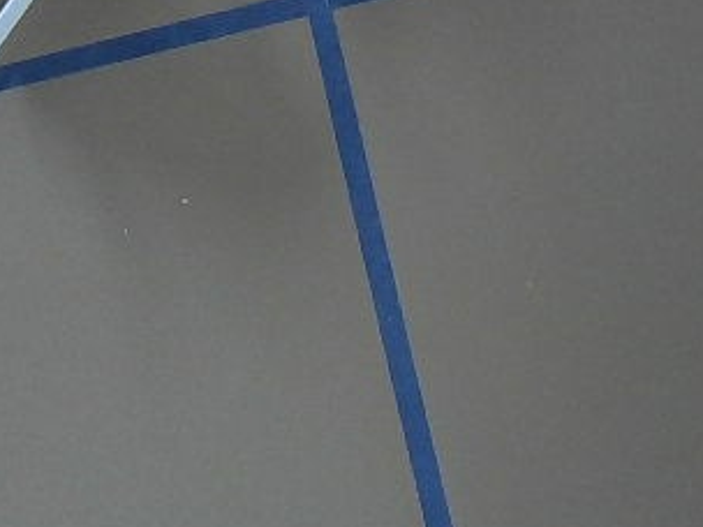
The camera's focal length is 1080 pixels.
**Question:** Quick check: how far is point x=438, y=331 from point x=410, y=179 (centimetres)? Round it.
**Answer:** approximately 6 cm

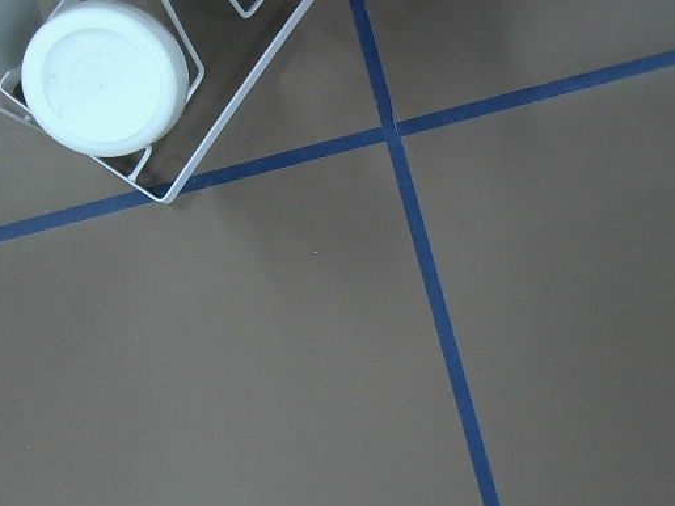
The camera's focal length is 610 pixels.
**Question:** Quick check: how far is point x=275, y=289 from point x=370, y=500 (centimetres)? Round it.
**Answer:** approximately 15 cm

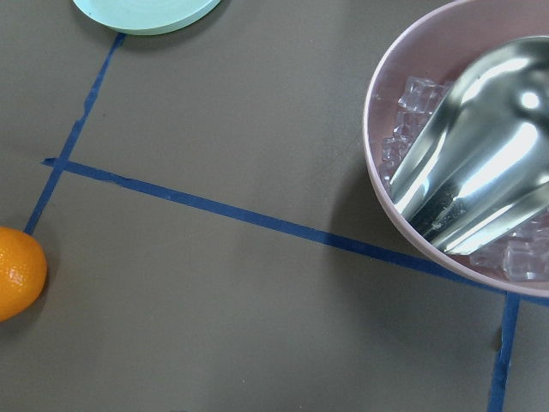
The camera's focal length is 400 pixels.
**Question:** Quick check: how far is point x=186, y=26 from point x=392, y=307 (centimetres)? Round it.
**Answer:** approximately 33 cm

